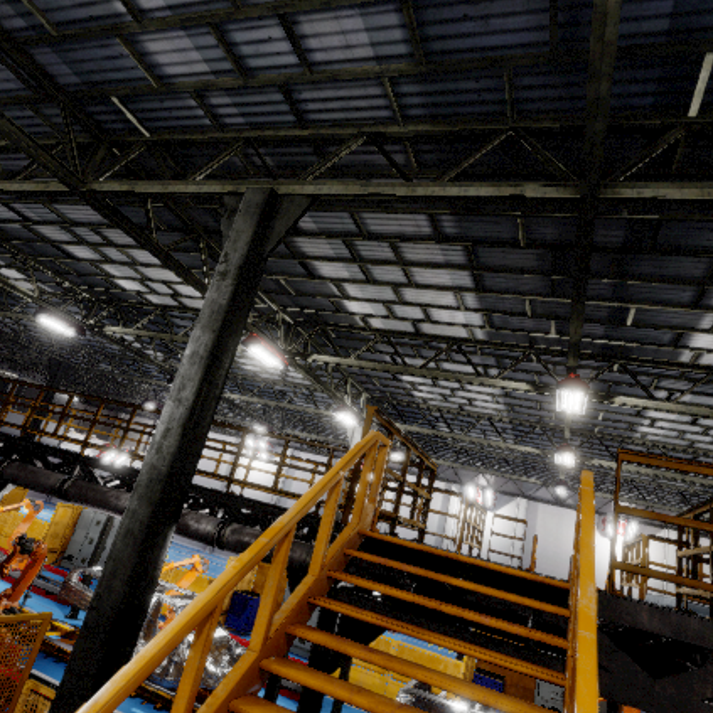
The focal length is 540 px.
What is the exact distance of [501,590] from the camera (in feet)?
16.4

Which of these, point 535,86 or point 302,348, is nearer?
point 535,86

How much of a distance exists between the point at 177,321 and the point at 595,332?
44.4ft

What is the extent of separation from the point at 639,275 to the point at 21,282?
19.5 meters

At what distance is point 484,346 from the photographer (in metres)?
13.5

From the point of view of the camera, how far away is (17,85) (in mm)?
8131

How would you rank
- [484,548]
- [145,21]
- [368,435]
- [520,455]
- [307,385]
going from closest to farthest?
[368,435], [145,21], [307,385], [520,455], [484,548]

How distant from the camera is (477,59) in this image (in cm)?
564

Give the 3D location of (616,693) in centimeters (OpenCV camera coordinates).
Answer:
(220, 283, 478)

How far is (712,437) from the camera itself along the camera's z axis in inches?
643

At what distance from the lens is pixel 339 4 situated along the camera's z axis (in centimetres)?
535

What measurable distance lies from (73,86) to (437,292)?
24.8ft

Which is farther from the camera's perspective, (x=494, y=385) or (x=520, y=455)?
(x=520, y=455)

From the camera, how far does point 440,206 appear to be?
849cm

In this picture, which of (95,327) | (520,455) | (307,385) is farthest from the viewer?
(520,455)

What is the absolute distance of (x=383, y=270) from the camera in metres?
11.2

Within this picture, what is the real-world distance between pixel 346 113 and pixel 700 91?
160 inches

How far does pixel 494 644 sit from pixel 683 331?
7.90 metres

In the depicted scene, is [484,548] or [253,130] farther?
[484,548]

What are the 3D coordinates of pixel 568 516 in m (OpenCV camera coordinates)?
(12.46, 9.22, 32.28)

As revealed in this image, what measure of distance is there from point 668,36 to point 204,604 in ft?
20.3

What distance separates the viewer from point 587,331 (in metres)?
11.6

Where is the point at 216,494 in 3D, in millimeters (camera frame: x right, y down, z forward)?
(-2805, 2732, 11139)
